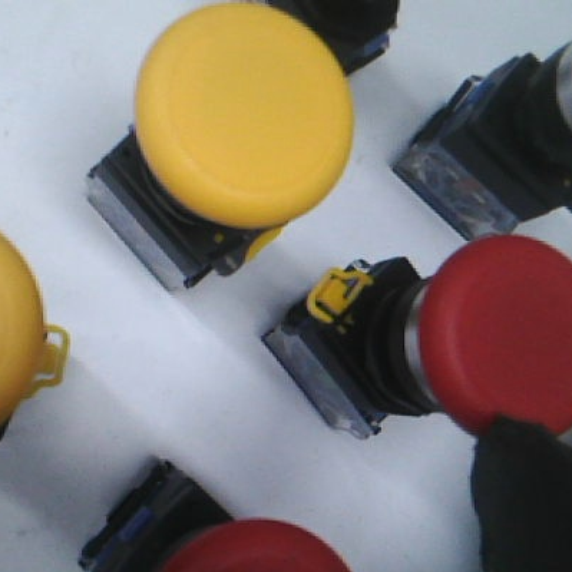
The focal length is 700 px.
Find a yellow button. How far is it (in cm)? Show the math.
Location: (244, 118)
Endpoints: (136, 116), (351, 116)
Size in pixels = 351 − 136 = 215 px
Actual size ≈ 3.7 cm
Depth = focal length × actual size / size in pixels = 700 × 3.7 / 215 = 12.0 cm
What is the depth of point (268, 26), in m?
0.119
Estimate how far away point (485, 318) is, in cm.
12.3
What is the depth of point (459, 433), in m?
0.205
